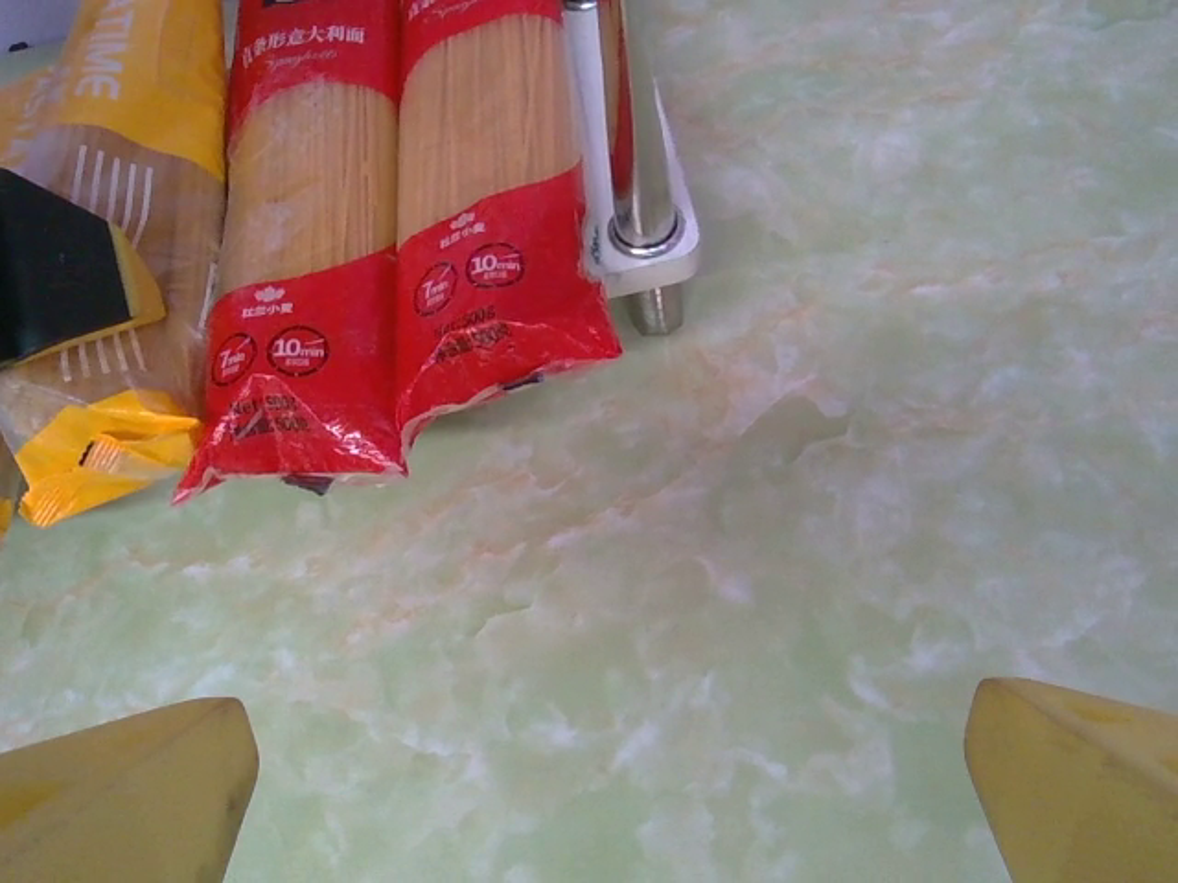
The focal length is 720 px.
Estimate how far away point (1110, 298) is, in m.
0.318
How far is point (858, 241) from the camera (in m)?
0.352
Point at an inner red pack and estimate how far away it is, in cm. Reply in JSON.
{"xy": [501, 308], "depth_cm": 23.9}
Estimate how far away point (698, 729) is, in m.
0.274
